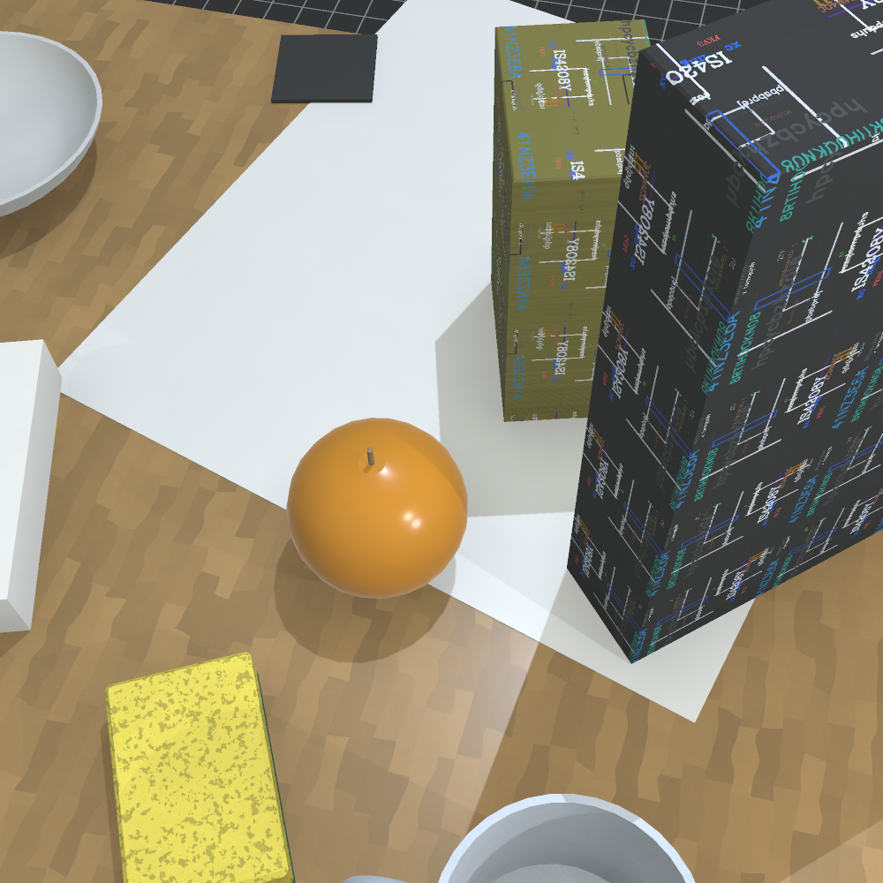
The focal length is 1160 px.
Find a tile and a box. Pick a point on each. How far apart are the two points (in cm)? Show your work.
Tile: pixel (325, 69), depth ≈ 73.8 cm
Box: pixel (556, 204), depth ≈ 46.2 cm
Difference in the image plane ≈ 18.6 cm
Depth difference = 73.8 − 46.2 = 27.6 cm
Distance = √(difference in the image plane² + depth difference²) = √(18.6² + 27.6²) = 33.3 cm
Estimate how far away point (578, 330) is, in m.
0.529
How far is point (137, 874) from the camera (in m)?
0.447
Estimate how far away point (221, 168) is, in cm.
69.6
